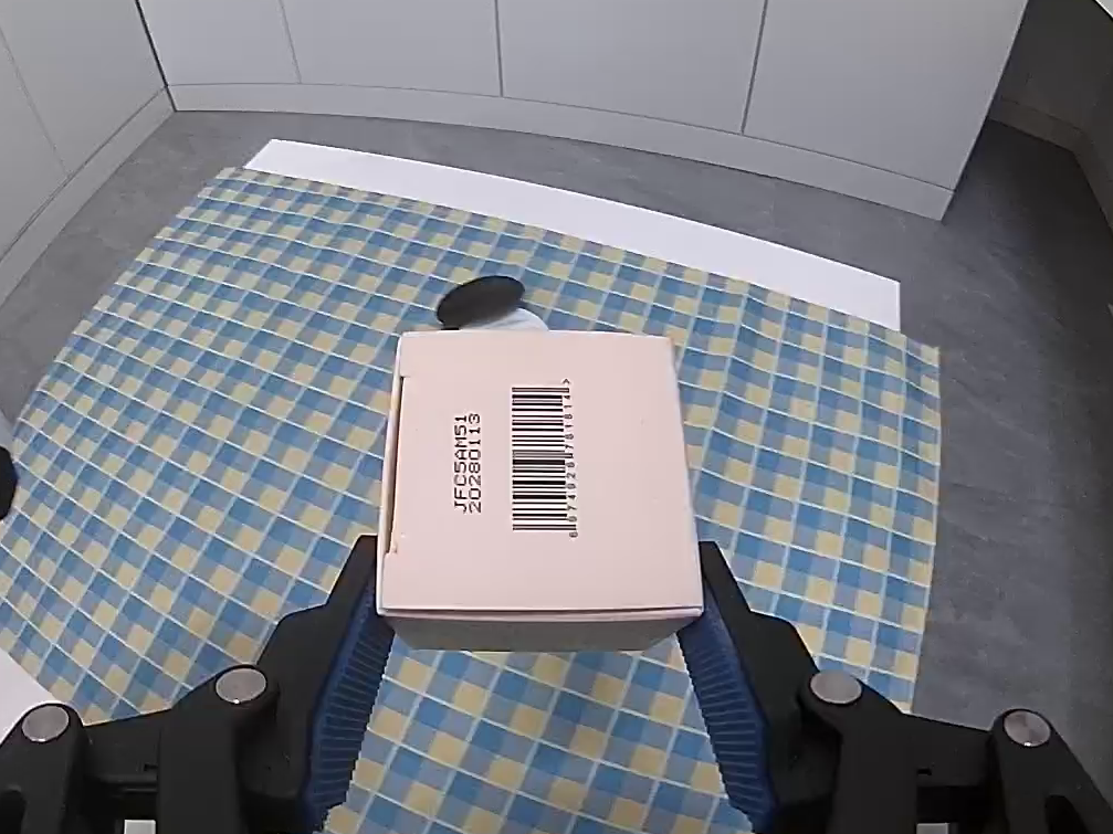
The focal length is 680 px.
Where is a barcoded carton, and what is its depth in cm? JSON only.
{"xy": [538, 485], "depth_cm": 10.5}
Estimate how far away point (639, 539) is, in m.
0.10
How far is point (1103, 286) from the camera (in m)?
1.07
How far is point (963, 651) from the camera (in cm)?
70.4
